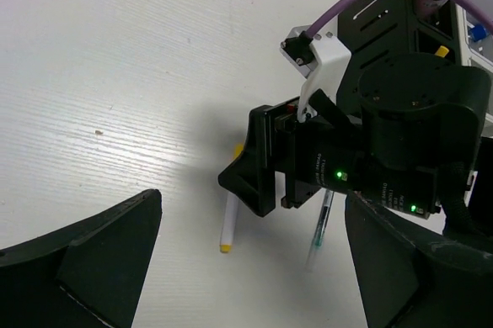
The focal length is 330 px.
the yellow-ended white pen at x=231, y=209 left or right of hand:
Left.
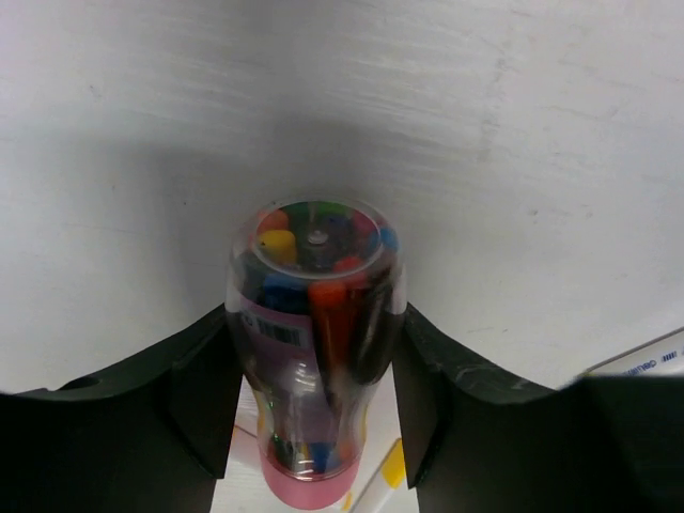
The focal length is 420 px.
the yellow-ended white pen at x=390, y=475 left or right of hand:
Right.
